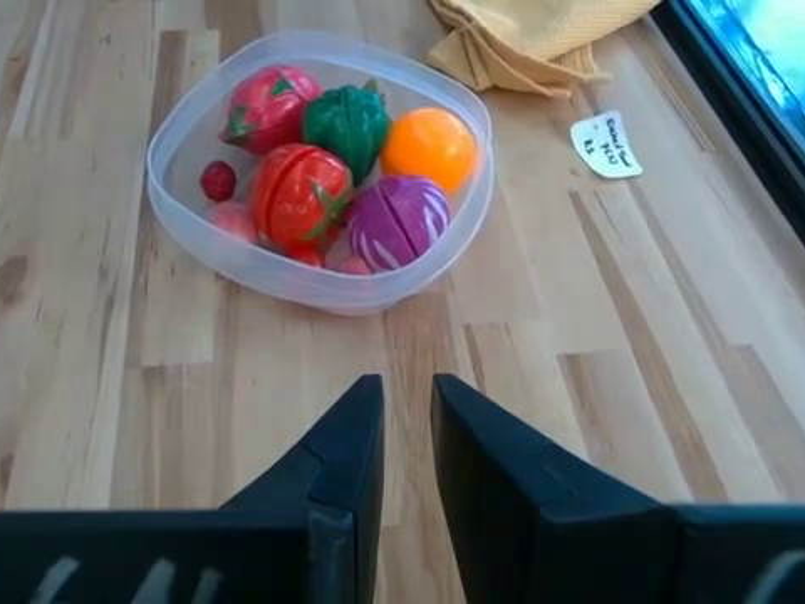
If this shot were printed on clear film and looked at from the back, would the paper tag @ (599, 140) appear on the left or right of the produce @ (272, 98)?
left
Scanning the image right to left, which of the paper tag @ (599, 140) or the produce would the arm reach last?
the produce
